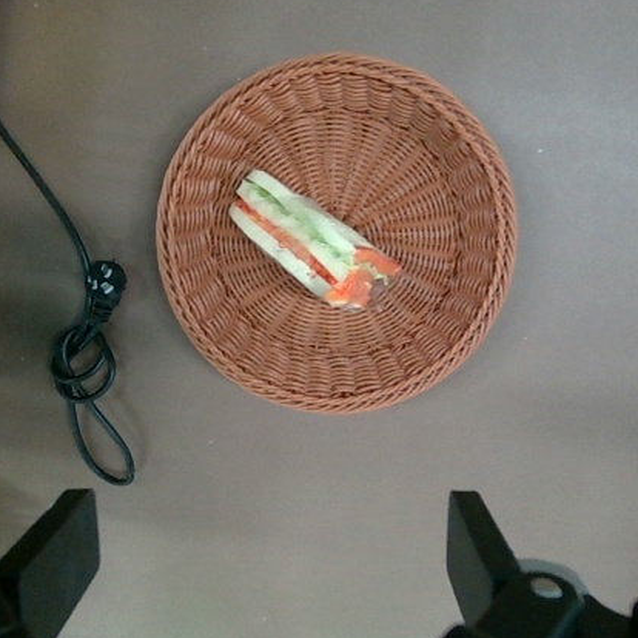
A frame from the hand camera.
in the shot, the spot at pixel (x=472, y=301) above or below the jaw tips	above
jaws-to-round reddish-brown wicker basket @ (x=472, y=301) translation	14.3 cm to the right, then 0.0 cm up, then 35.1 cm forward
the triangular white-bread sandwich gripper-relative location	0.8 cm to the right, then 5.6 cm up, then 28.8 cm forward
